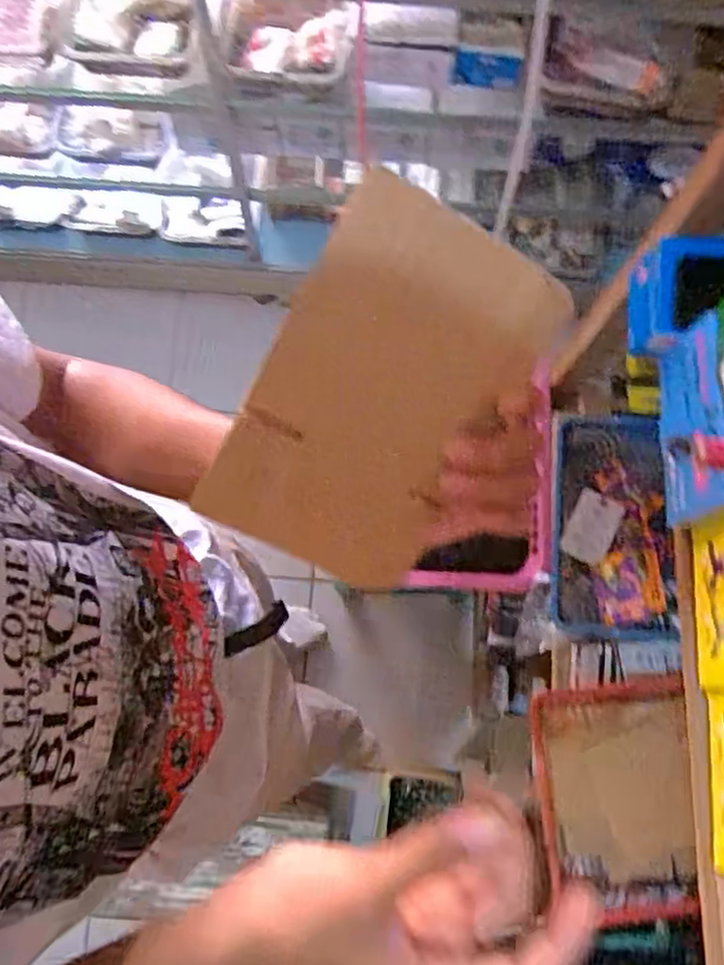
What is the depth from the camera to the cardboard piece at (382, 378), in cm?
30.6
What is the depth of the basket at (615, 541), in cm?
88.4
